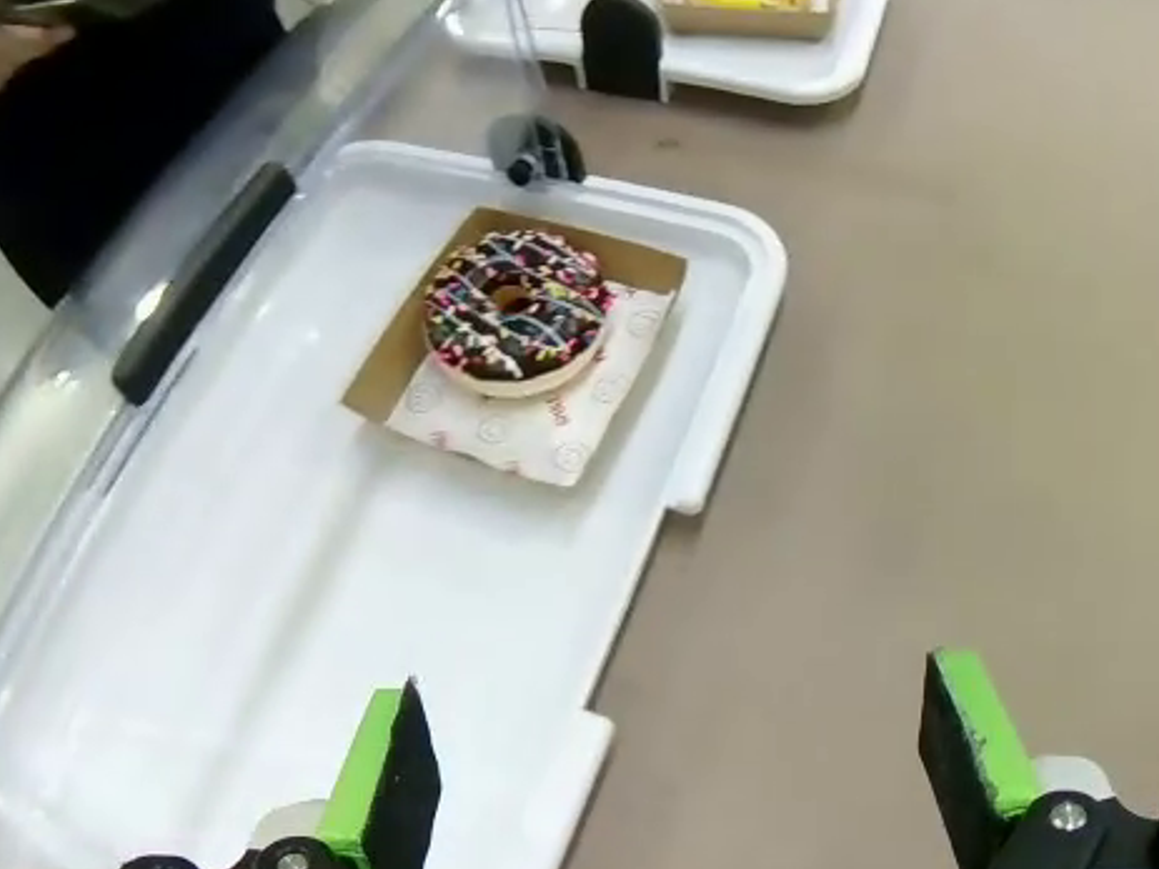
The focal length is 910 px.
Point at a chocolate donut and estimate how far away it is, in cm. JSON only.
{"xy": [514, 306], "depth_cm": 45.0}
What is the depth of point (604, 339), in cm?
45.1
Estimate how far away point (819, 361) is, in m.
0.463
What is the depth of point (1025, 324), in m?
0.469
